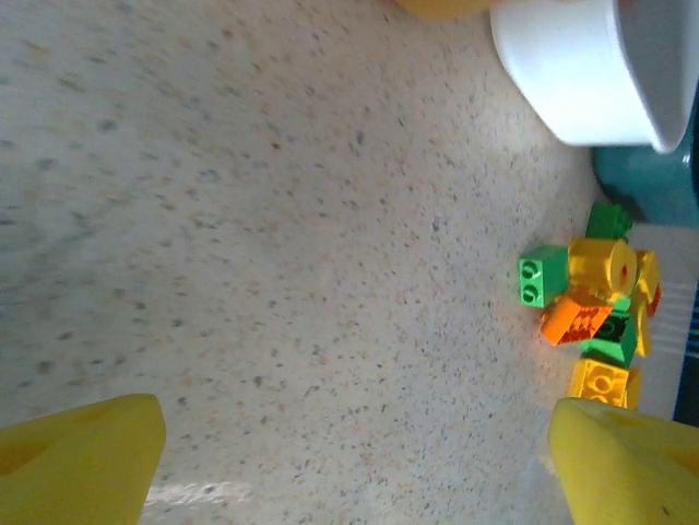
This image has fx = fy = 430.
Considering the studded green brick located at column 607, row 223 and the rounded yellow brick located at column 603, row 267, which is closer to the gripper's fingertip position? Answer in JSON. -> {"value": "rounded yellow brick"}
So in this frame, is the gripper off to the right or the left of the small green plastic brick located at column 544, row 265? Answer in JSON. -> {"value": "left"}
